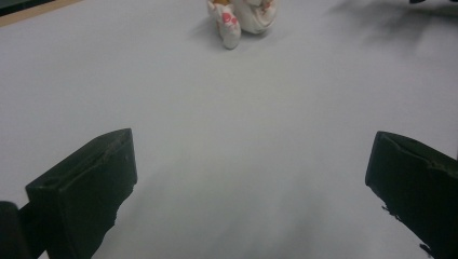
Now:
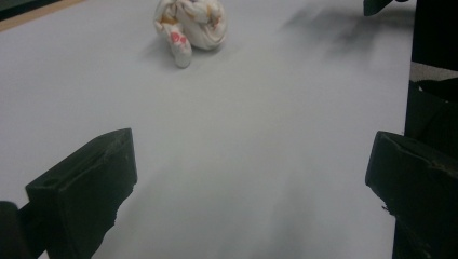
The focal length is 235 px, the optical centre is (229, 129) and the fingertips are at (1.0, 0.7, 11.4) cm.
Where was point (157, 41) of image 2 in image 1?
[207, 21]
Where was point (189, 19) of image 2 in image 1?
[242, 1]
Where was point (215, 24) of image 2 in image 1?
[266, 8]
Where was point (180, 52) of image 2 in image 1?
[230, 32]
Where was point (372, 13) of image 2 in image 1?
[418, 1]
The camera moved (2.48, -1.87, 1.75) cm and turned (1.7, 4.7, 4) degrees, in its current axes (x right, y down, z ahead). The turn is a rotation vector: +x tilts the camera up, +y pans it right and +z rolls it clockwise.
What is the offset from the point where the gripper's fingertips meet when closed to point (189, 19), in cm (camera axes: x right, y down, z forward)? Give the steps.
In image 1: (242, 1)
Lens distortion: small
Corrected for the turn = (242, 1) rotated by (-1.7, -4.7, -4) degrees = (214, 10)
Parallax in x = 214 − 189 = 25 px
Pixels from centre = 214 − 229 = -15 px
Depth = (focal length × move right − pixels from centre × move ahead) ÷ parallax = (235 × 2.48 − (-15) × 1.75) ÷ 25 = (582.8 − (-26.25)) ÷ 25 = 609.05 ÷ 25 = 24.4 cm
Right of the camera = (x − centre x) × depth ÷ focal length = (189 − 229) × 24.4 ÷ 235 = -4.2 cm
Down from the camera = (y − centre y) × depth ÷ focal length = (19 − 129) × 24.4 ÷ 235 = -11.4 cm
From the fingertips = (right, down, depth) − fingertips = (-4.2, -11.4, 24.4) − (1.0, 0.7, 11.4) = (-5.2, -12.1, 13.0) cm
Between the fingers? no
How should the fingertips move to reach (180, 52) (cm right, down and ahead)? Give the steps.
In image 1: (230, 32)
Lens distortion: small
Corrected for the turn = (230, 32) rotated by (-1.7, -4.7, -4) degrees = (204, 41)
Parallax in x = 204 − 180 = 24 px
Pixels from centre = 204 − 229 = -25 px
Depth = (focal length × move right − pixels from centre × move ahead) ÷ parallax = (235 × 2.48 − (-25) × 1.75) ÷ 24 = (582.8 − (-43.75)) ÷ 24 = 626.55 ÷ 24 = 26.1 cm
Right of the camera = (x − centre x) × depth ÷ focal length = (180 − 229) × 26.1 ÷ 235 = -5.4 cm
Down from the camera = (y − centre y) × depth ÷ focal length = (52 − 129) × 26.1 ÷ 235 = -8.6 cm
From the fingertips = (right, down, depth) − fingertips = (-5.4, -8.6, 26.1) − (1.0, 0.7, 11.4) = (-6.4, -9.3, 14.7) cm
Between the fingers? no
